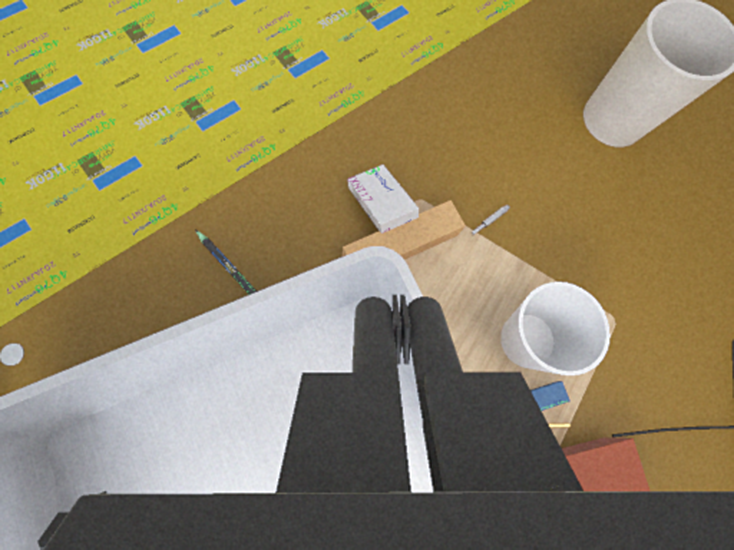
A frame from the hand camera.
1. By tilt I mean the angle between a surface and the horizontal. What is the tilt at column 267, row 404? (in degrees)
0
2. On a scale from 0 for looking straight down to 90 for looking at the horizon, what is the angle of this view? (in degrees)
17
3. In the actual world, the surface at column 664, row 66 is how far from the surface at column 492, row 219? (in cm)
20
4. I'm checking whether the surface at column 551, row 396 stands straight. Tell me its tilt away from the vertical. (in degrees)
90
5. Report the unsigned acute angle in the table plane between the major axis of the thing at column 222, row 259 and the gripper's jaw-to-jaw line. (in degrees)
47
